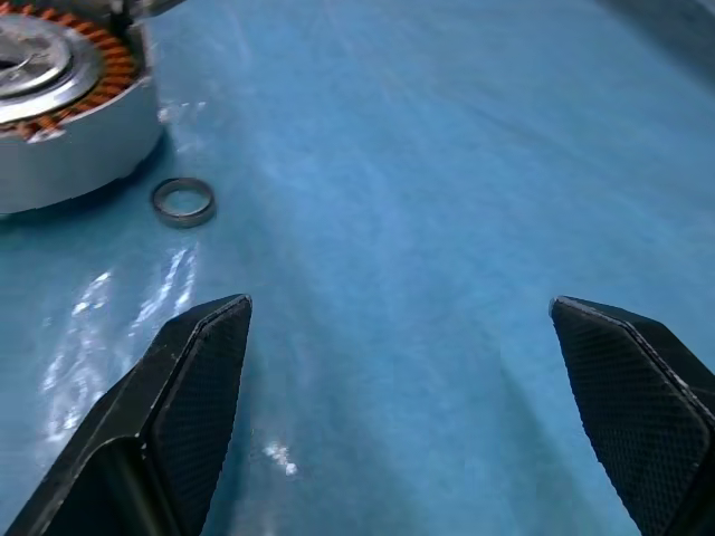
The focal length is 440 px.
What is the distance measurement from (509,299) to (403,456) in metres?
0.07

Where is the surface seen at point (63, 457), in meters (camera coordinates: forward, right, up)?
(0.055, -0.037, -0.024)

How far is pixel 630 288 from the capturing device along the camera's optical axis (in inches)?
7.10

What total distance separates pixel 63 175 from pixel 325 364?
0.323 feet

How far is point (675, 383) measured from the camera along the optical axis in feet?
0.21

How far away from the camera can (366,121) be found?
8.20 inches

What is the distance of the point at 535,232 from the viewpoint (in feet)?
0.62

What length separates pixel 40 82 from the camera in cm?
13.4

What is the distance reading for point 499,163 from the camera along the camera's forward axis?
0.700 ft

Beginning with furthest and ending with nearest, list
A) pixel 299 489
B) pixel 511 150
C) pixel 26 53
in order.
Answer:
pixel 511 150
pixel 26 53
pixel 299 489

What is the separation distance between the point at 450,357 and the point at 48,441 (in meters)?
0.11

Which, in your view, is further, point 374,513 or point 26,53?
point 26,53

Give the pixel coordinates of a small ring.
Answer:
(184, 201)

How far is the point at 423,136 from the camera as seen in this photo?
0.695 ft

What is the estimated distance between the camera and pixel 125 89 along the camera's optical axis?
0.14 metres

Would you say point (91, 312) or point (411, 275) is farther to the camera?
point (411, 275)

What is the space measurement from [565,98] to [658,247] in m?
0.12

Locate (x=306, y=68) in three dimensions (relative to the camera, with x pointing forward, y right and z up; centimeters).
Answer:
(22.5, -2.4, 10.4)
